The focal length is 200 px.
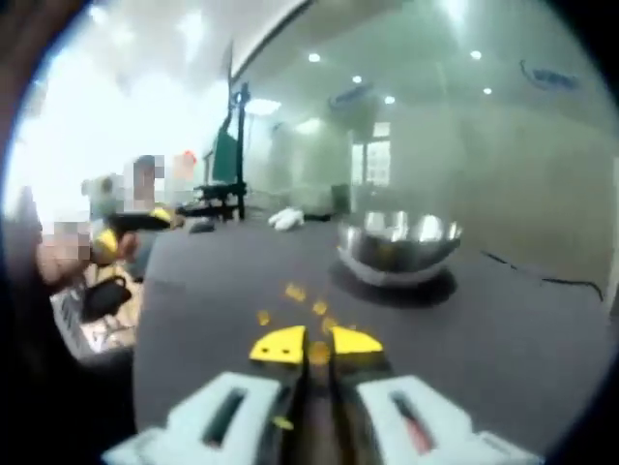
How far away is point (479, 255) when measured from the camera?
383 millimetres

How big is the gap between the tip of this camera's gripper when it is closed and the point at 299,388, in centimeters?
7.2

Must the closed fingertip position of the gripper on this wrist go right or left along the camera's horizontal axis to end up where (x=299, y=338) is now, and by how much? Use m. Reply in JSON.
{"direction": "left", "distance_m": 0.021}

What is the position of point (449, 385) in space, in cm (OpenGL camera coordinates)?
(10.7, -12.3, -10.5)

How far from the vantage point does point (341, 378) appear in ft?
0.201

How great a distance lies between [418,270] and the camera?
21.2cm

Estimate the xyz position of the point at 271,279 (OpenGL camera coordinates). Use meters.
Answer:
(-0.076, -0.072, -0.316)

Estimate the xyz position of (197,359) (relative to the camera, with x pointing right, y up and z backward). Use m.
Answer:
(-0.112, -0.117, -0.138)

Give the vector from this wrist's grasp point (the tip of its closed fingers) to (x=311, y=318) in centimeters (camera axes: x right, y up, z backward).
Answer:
(-1.9, -4.0, -9.1)

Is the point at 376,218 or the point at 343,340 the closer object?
the point at 343,340

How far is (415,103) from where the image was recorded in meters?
0.525

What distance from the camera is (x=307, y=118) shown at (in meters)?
0.955

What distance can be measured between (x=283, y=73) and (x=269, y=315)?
1.449 metres

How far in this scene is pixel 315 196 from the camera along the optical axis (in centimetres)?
102.1

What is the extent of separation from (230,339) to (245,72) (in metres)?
2.394

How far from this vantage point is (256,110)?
140.5 centimetres

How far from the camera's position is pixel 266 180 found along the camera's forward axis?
4.616 ft

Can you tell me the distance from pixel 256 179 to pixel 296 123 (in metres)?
0.659

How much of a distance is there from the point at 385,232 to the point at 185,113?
12.044 feet

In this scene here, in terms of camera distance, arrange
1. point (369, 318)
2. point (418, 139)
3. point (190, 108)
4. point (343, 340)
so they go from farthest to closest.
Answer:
point (190, 108) → point (418, 139) → point (369, 318) → point (343, 340)

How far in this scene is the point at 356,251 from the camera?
0.239 metres

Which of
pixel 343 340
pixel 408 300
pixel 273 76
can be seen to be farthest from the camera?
pixel 273 76

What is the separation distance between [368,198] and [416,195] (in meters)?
0.202

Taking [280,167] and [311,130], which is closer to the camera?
[311,130]

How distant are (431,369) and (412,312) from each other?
0.093 meters

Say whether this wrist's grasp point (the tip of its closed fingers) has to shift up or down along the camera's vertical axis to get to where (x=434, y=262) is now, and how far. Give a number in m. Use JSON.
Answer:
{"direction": "up", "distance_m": 0.024}

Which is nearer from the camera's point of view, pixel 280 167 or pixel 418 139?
pixel 418 139
